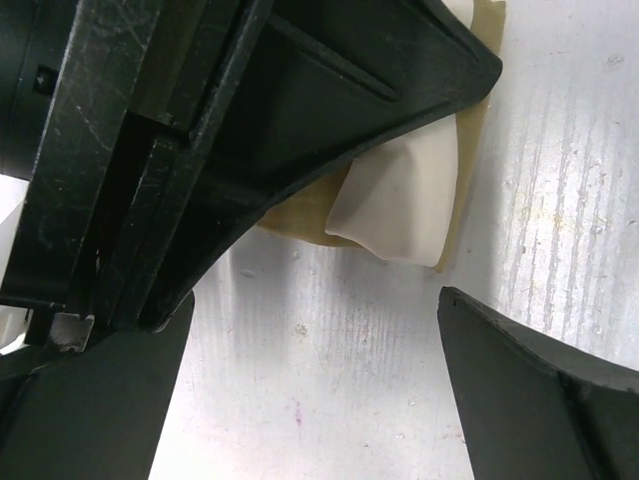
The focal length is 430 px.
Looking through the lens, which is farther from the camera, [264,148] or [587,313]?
[587,313]

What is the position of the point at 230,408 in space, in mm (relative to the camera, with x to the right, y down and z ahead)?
(-42, 79, 201)

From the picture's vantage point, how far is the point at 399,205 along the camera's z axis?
0.435 feet

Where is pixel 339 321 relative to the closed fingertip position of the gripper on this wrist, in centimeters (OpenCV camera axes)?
(1.1, 1.4, 2.7)

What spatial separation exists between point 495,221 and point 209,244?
102mm

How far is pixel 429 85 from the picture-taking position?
11.3 cm

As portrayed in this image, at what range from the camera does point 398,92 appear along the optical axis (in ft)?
0.36

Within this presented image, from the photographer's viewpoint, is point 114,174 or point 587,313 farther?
point 587,313

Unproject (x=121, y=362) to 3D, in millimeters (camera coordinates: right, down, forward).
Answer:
(-46, 28, 100)

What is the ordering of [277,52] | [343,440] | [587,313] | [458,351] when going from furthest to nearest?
[343,440]
[587,313]
[458,351]
[277,52]

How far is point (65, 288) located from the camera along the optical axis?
80 mm

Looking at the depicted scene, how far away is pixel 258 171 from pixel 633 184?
0.12 metres

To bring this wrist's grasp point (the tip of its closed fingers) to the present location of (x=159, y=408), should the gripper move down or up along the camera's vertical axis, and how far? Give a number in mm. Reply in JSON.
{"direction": "down", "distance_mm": 29}

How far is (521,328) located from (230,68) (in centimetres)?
8.5

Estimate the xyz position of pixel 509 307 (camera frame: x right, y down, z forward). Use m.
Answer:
(0.071, 0.025, 0.158)

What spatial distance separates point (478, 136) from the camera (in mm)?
140

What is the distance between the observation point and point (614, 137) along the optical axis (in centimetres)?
13.7

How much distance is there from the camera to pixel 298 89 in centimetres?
9.7

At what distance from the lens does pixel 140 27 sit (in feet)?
0.21

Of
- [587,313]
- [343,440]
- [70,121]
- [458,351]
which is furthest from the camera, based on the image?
[343,440]

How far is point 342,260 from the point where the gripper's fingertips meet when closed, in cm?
2.6

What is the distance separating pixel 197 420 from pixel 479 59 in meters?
0.19

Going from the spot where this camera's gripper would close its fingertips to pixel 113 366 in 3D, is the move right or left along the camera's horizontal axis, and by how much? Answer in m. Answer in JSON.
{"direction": "left", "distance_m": 0.044}

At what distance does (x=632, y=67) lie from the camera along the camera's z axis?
5.17 inches

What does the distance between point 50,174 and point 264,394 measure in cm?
14.8
